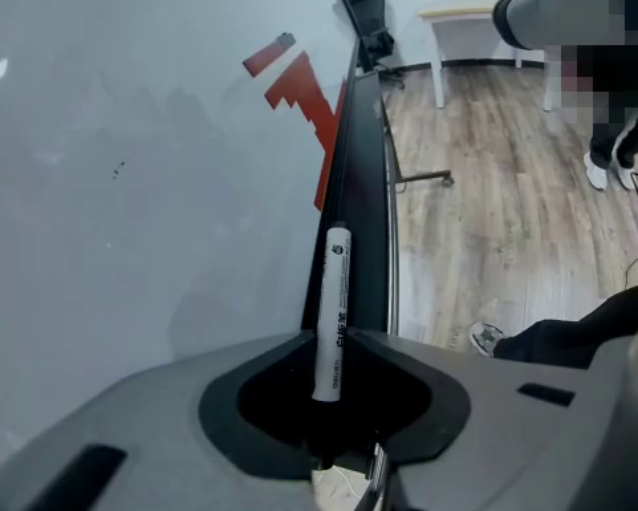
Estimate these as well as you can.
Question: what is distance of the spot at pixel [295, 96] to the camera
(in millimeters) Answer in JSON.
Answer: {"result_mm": 122}

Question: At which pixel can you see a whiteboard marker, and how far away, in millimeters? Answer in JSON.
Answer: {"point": [333, 308], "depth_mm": 120}

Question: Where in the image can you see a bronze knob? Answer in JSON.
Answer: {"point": null}

